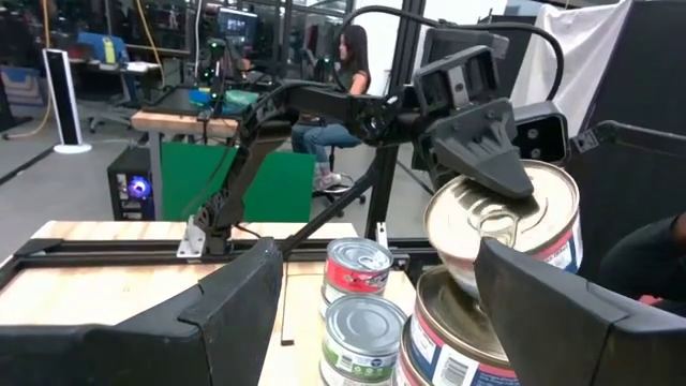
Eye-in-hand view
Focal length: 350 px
Operator: Straight-line distance, gripper fingertips to the can seen at x=470, y=213 in cm?
Robot: 11.5 cm
Operator: How much more forward travel do the fingers need to be level with the tin seen at x=358, y=261 in cm?
Robot: 29.5 cm
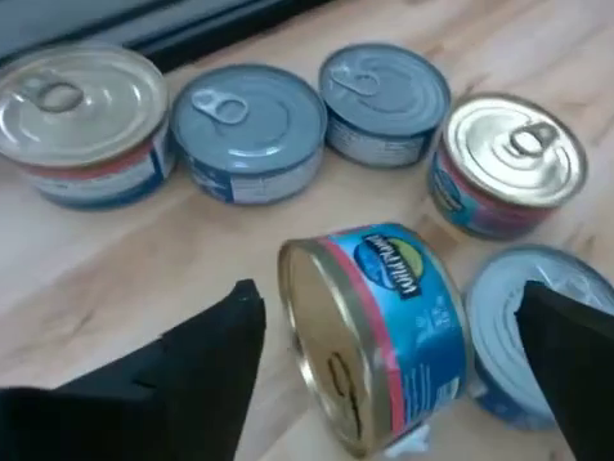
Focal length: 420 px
Operator: Straight-line distance, gripper fingertips to the red-sided tuna can seen at x=507, y=171 in cm?
Robot: 15.3 cm
Operator: How much more forward travel do the fingers need to be level with the tin seen at x=384, y=89 in cm?
Robot: 18.9 cm
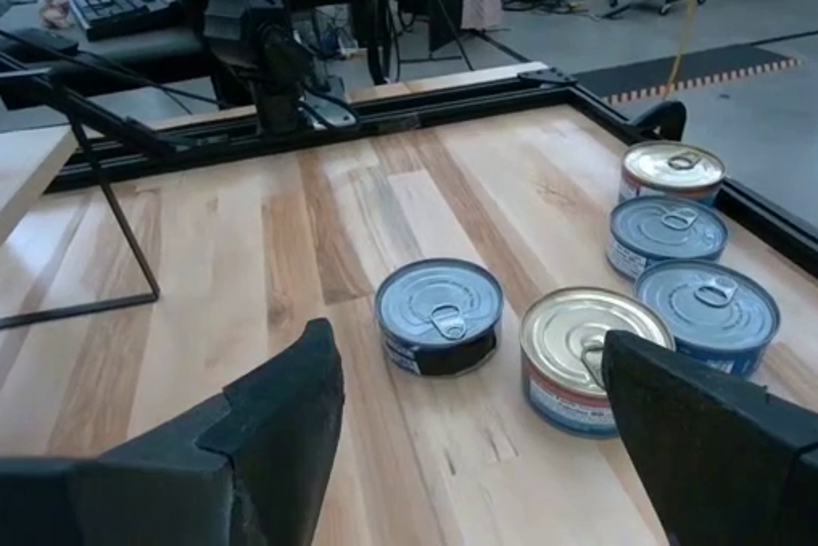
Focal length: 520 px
Operator: Straight-line distance, gripper fingertips to the silver-topped can seen at x=669, y=168 in cm?
Robot: 41.0 cm
Operator: How much more forward travel do the fingers need to be level with the blue-sided tin seen at x=718, y=311 in cm?
Robot: 19.6 cm
